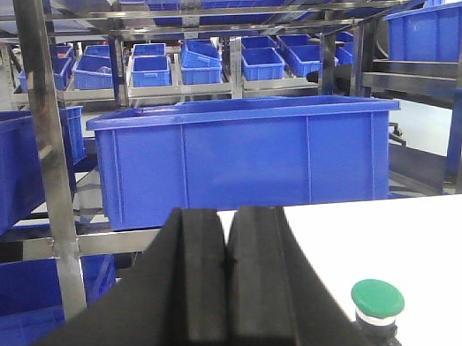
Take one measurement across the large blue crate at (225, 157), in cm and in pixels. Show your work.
Physical size: about 43.8 cm
Endpoints: (100, 173), (387, 137)
Apparent size = sqrt((387 - 100)^2 + (173 - 137)^2) = 289 px
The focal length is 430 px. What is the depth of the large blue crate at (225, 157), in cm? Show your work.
Depth = focal length * physical size / apparent size = 430 * 43.8 / 289 = 65.2 cm
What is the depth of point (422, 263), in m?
0.467
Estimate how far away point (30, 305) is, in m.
1.094
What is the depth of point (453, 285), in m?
0.426
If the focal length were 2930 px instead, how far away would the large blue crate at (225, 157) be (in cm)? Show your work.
Depth = focal length * physical size / apparent size = 2930 * 43.8 / 289 = 444.1 cm
